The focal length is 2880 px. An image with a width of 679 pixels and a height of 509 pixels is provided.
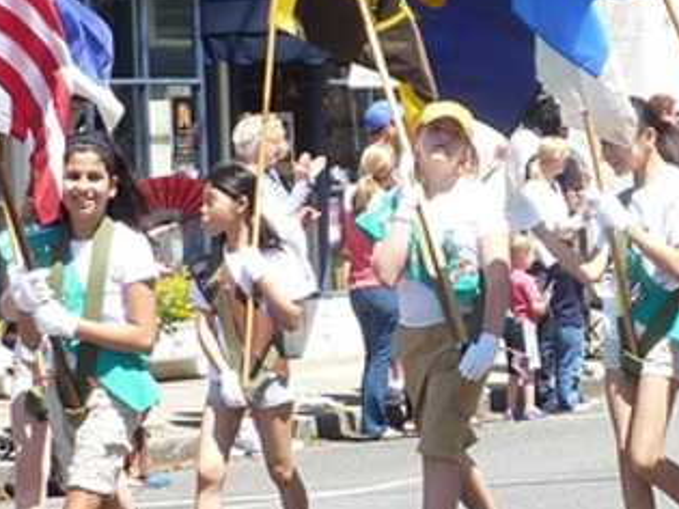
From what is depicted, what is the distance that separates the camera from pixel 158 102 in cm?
2269

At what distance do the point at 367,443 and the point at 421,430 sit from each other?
26.0ft

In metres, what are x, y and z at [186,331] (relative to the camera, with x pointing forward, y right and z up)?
(21.68, -1.15, -0.58)

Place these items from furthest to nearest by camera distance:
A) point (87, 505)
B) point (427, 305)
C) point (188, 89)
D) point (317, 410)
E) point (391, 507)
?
point (188, 89) → point (317, 410) → point (391, 507) → point (427, 305) → point (87, 505)

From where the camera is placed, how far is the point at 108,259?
9.27m

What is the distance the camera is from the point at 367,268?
18582mm

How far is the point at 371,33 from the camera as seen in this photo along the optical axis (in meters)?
10.9

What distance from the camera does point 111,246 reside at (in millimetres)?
9305

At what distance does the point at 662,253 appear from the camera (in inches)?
400

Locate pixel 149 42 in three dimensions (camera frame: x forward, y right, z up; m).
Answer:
(22.46, -1.48, 1.66)

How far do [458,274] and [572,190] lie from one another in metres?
9.64

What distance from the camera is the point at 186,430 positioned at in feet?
59.9

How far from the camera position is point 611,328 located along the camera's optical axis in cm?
1040

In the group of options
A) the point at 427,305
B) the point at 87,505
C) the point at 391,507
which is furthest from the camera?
the point at 391,507

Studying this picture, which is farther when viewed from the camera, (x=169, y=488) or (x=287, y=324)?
(x=169, y=488)

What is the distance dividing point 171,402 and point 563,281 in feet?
9.43

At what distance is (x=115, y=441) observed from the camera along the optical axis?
9.16m

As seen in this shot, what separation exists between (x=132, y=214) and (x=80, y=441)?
87 centimetres

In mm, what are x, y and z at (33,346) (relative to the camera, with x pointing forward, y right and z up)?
(10279, -1091, -326)

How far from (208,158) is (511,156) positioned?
5.22 m

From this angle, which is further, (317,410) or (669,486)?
(317,410)

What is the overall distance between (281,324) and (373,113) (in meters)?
7.85

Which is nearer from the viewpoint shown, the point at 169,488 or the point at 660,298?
the point at 660,298
